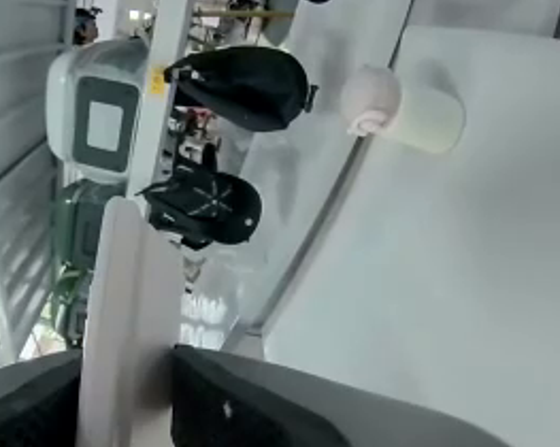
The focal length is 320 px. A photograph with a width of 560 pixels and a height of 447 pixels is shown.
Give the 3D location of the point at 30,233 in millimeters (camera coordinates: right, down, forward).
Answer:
(-946, 57, 995)

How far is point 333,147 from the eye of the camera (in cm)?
70.3

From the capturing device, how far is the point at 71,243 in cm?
83.0

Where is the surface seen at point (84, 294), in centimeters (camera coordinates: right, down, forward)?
(-65.3, 26.8, 96.5)

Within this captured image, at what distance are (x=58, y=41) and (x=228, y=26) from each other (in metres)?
2.691

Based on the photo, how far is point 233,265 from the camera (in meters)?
1.151

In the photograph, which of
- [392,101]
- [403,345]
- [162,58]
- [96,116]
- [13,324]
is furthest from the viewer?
[13,324]

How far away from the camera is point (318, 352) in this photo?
1.819 feet

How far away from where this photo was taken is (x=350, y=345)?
486 mm

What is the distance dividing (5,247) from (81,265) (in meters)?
0.276

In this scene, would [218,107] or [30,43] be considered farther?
[30,43]

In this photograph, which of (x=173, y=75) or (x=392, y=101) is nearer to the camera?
(x=392, y=101)

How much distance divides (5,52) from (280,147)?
81.7 centimetres

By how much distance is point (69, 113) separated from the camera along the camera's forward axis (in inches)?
23.07

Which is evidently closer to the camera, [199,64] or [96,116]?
[199,64]

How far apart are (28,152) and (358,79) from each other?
1.024 metres

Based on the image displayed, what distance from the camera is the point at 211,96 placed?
1.751 feet

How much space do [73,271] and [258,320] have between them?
67.5 cm

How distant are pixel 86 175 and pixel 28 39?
45.8 centimetres

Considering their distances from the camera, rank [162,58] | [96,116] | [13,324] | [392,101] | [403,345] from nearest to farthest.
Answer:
[392,101]
[403,345]
[162,58]
[96,116]
[13,324]

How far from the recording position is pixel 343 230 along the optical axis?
57.2 cm

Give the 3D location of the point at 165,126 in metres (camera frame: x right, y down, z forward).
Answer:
(-0.222, -0.199, 0.609)

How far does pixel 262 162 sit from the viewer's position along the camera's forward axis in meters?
1.107
